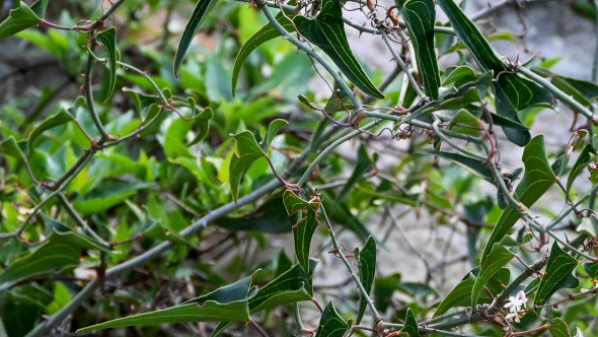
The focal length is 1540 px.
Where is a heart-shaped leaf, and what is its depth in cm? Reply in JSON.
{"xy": [334, 42], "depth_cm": 68.5}
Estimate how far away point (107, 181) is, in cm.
92.3
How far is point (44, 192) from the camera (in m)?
0.882
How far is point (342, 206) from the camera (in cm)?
89.6
